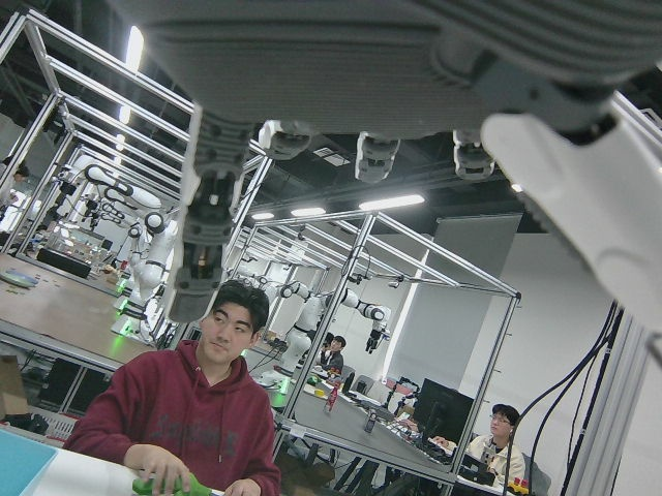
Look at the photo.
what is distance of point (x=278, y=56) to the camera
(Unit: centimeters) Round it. Somewhere near 9 cm.
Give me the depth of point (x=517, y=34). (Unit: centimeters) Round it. 7 cm from the camera.
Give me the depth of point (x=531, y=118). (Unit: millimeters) The camera is 85 mm from point (x=531, y=118).
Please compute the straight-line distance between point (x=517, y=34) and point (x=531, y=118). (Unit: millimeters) I get 18 mm.
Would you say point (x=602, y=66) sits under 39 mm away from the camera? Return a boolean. false
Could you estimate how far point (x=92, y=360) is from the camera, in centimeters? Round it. 200 cm.
